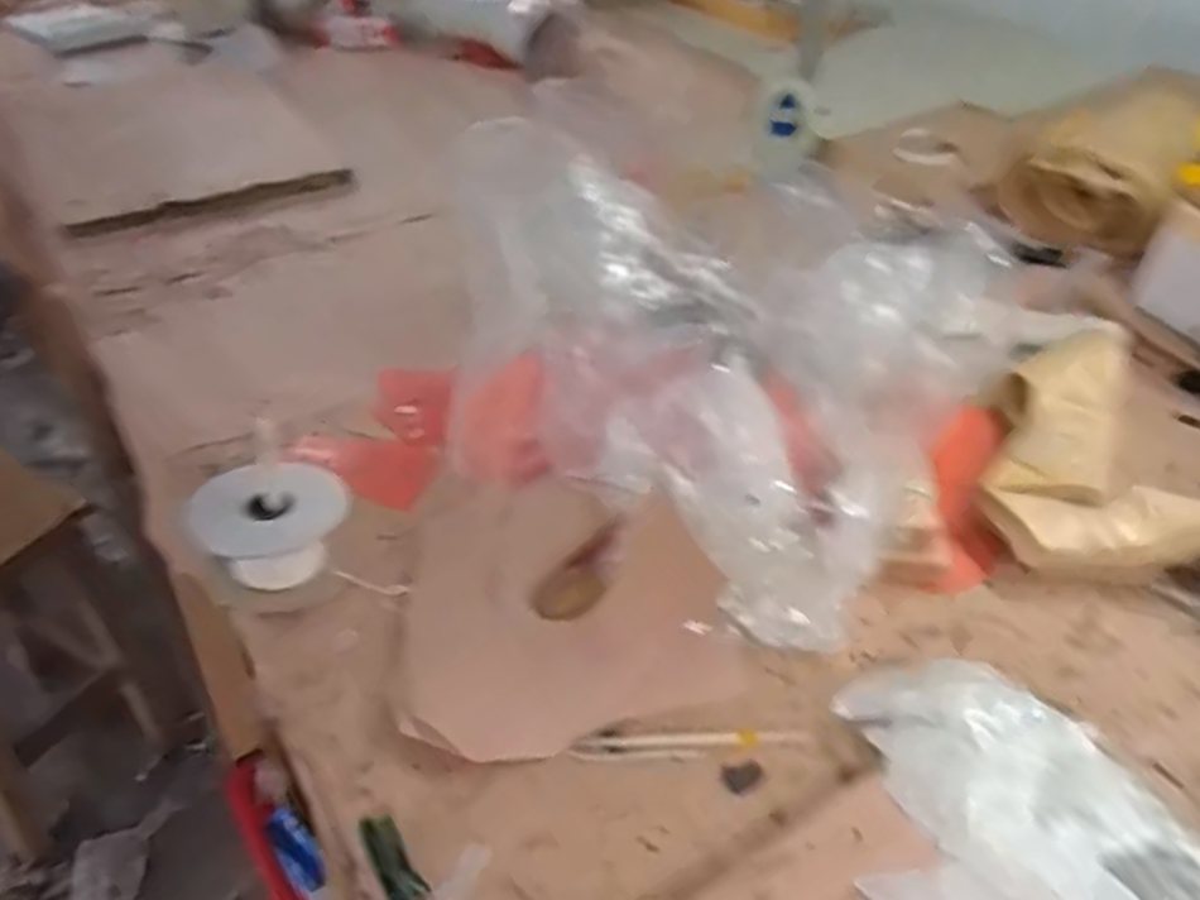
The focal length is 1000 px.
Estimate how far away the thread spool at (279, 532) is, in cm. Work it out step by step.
Edge pixels: (182, 511), (351, 510)
Actual size ≈ 10.6 cm
Apparent size = √((351 − 182)² + (511 − 510)²) = 169 px
Depth = focal length × actual size ÷ apparent size = 1000 × 10.6 ÷ 169 = 62.7 cm
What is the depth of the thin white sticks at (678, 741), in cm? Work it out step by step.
Edge pixels: (575, 743), (808, 735)
Actual size ≈ 12.7 cm
Apparent size = √((808 − 575)² + (743 − 735)²) = 233 px
Depth = focal length × actual size ÷ apparent size = 1000 × 12.7 ÷ 233 = 54.5 cm
